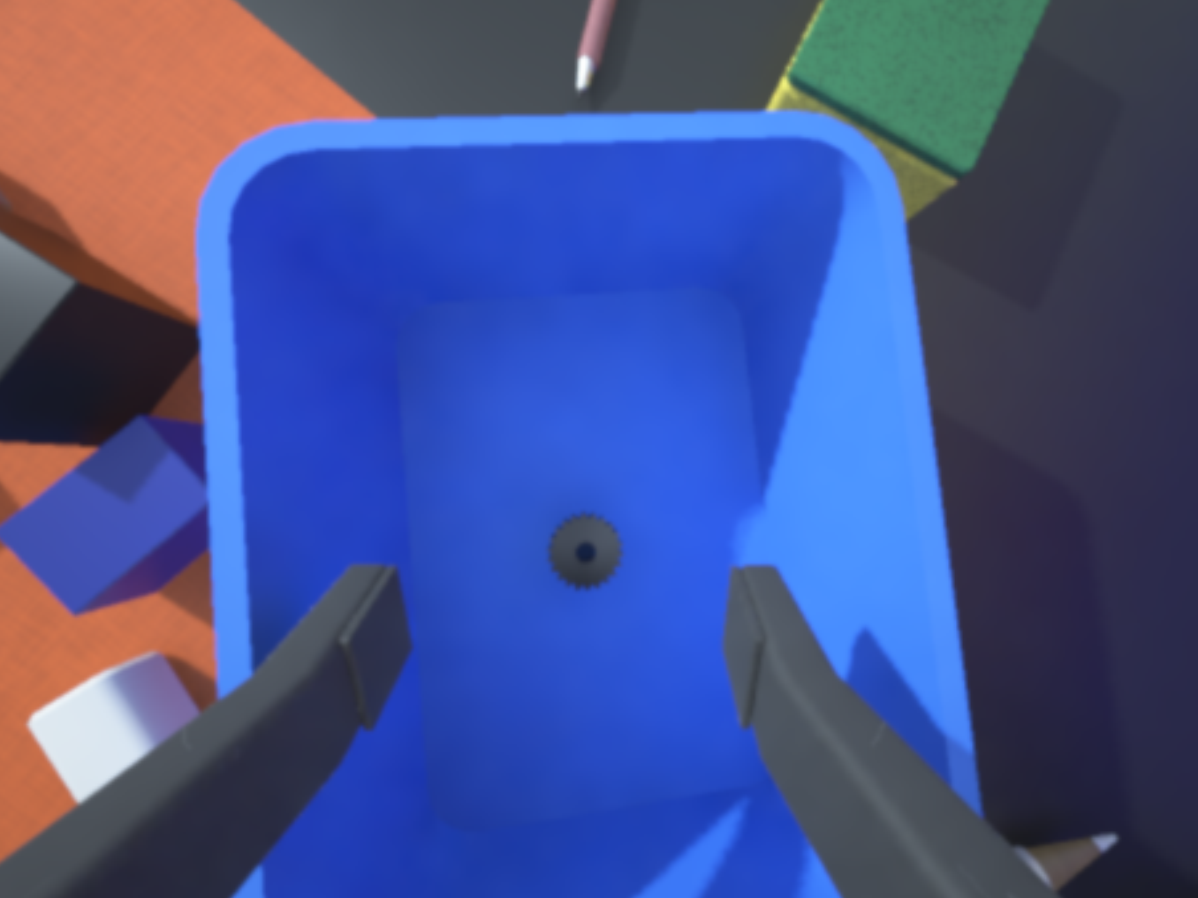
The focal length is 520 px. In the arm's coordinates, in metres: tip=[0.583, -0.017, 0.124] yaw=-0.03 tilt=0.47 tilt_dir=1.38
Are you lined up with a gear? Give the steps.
Gear: at (584, 568)
Where the gripper would land: (570, 556)
Gap right in the picture: about 0.005 m
Gap up in the picture: about -0.003 m
Picture right, in the arm's axes = (cos(yaw), sin(yaw)) = (cos(-0.03), sin(-0.03)) = (1.000, -0.030)
Picture up, in the arm's axes = (-sin(yaw), cos(yaw)) = (0.030, 1.000)
Move = gap right * picture right + gap up * picture up = 0.005 * (1.000, -0.030) + (-0.003) * (0.030, 1.000) = (0.005, -0.003) m
New position = tip + move = (0.583, -0.017) + (0.005, -0.003) = (0.588, -0.020) m
Length of the move = sqrt(0.005^2 + (-0.003)^2) = 0.006 m
Lined up (within 0.02 m)? 0.006 < 0.02, so yes
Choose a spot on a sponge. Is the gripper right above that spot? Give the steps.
Sponge: at (926, 43)
Where the gripper would land: (570, 556)
Gap right in the picture: about 0.111 m
Gap up in the picture: about 0.163 m
Picture right, in the arm's axes = (cos(yaw), sin(yaw)) = (cos(-0.03), sin(-0.03)) = (1.000, -0.030)
Picture up, in the arm's axes = (-sin(yaw), cos(yaw)) = (0.030, 1.000)
Move = gap right * picture right + gap up * picture up = 0.111 * (1.000, -0.030) + 0.163 * (0.030, 1.000) = (0.116, 0.160) m
New position = tip + move = (0.583, -0.017) + (0.116, 0.160) = (0.699, 0.143) m
Length of the move = sqrt(0.116^2 + 0.160^2) = 0.198 m
Lined up (within 0.02 m)? 0.198 >= 0.02, so no
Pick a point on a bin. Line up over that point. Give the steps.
Bin: at (518, 401)
Where the gripper would land: (570, 556)
Gap right in the picture: about -0.019 m
Gap up in the picture: about 0.051 m
Picture right, in the arm's axes = (cos(yaw), sin(yaw)) = (cos(-0.03), sin(-0.03)) = (1.000, -0.030)
Picture up, in the arm's axes = (-sin(yaw), cos(yaw)) = (0.030, 1.000)
Move = gap right * picture right + gap up * picture up = -0.019 * (1.000, -0.030) + 0.051 * (0.030, 1.000) = (-0.017, 0.052) m
New position = tip + move = (0.583, -0.017) + (-0.017, 0.052) = (0.566, 0.035) m
Length of the move = sqrt((-0.017)^2 + 0.052^2) = 0.055 m
Lined up before moving (within 0.02 m)? 0.055 >= 0.02, so no
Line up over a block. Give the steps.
Block: at (117, 517)
Where the gripper would land: (570, 556)
Gap right in the picture: about -0.121 m
Gap up in the picture: about 0.014 m
Picture right, in the arm's axes = (cos(yaw), sin(yaw)) = (cos(-0.03), sin(-0.03)) = (1.000, -0.030)
Picture up, in the arm's axes = (-sin(yaw), cos(yaw)) = (0.030, 1.000)
Move = gap right * picture right + gap up * picture up = -0.121 * (1.000, -0.030) + 0.014 * (0.030, 1.000) = (-0.121, 0.018) m
New position = tip + move = (0.583, -0.017) + (-0.121, 0.018) = (0.462, 0.001) m
Length of the move = sqrt((-0.121)^2 + 0.018^2) = 0.122 m
Lined up before moving (within 0.02 m)? 0.122 >= 0.02, so no
